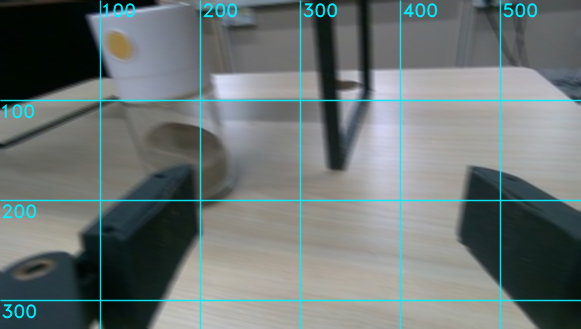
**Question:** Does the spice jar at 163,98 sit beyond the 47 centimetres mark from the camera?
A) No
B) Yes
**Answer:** A) No

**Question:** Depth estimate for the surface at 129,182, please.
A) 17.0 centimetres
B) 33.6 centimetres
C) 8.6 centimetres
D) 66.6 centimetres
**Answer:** B) 33.6 centimetres

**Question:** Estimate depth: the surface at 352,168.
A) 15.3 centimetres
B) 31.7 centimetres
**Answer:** B) 31.7 centimetres

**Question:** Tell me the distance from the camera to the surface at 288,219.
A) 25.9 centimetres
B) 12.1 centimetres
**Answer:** A) 25.9 centimetres

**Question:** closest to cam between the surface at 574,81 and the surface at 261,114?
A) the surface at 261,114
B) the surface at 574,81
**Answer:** A) the surface at 261,114

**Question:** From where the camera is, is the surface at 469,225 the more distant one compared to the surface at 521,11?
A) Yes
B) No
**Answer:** B) No

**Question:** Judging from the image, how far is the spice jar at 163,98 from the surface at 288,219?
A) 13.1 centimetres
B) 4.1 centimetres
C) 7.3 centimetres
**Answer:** A) 13.1 centimetres

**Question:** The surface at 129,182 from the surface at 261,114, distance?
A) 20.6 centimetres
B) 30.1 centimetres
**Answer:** A) 20.6 centimetres

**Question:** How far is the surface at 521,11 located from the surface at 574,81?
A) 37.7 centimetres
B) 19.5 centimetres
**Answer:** A) 37.7 centimetres

